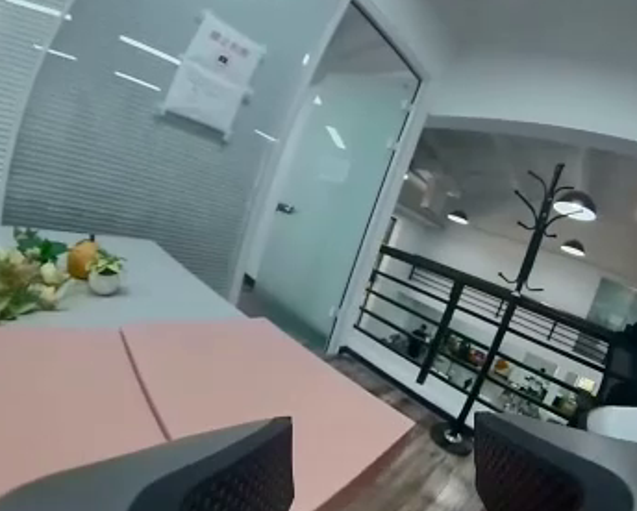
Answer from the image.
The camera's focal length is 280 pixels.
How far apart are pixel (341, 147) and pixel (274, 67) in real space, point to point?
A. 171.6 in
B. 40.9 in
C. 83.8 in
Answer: B. 40.9 in
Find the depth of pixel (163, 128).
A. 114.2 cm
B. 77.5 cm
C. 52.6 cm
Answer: A. 114.2 cm
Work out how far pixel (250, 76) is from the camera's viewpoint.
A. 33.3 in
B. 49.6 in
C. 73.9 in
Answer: B. 49.6 in
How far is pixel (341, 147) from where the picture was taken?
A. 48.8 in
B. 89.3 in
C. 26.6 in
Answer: B. 89.3 in
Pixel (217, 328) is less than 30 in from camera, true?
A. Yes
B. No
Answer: A. Yes
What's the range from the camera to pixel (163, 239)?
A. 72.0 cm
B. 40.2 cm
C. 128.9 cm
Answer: C. 128.9 cm
